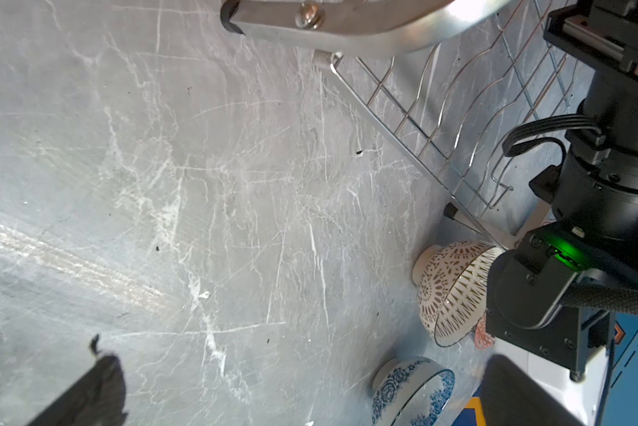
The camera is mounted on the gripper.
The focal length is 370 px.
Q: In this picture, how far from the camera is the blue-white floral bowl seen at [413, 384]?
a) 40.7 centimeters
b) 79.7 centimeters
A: a) 40.7 centimeters
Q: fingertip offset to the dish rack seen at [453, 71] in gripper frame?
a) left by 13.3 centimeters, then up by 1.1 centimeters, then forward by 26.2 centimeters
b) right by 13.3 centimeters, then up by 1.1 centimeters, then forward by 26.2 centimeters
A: b) right by 13.3 centimeters, then up by 1.1 centimeters, then forward by 26.2 centimeters
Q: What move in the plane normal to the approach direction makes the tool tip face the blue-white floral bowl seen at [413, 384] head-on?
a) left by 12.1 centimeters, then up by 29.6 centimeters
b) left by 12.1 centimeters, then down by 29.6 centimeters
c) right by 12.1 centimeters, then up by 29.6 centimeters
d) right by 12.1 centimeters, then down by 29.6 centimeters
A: d) right by 12.1 centimeters, then down by 29.6 centimeters
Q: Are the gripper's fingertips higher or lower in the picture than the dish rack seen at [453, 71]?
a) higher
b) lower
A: b) lower
